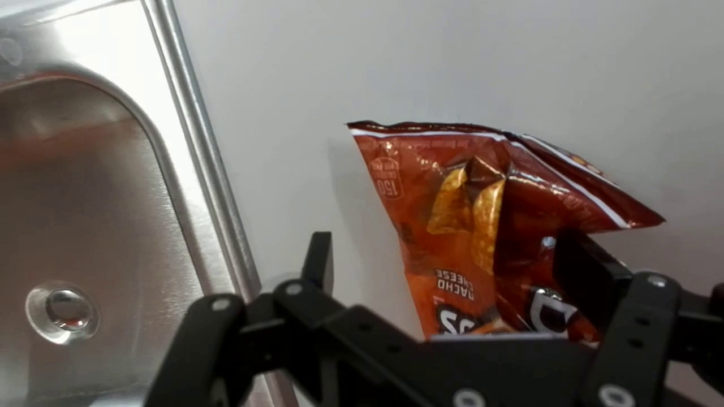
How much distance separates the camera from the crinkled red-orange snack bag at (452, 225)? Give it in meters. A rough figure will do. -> 0.17 m
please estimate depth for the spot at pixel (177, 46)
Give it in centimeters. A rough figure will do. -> 20 cm
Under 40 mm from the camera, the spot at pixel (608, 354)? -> No
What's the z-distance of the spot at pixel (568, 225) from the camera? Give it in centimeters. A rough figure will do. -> 15 cm
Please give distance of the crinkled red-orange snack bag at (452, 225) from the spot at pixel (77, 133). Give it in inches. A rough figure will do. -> 8 in
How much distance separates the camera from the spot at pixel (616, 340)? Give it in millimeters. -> 85 mm
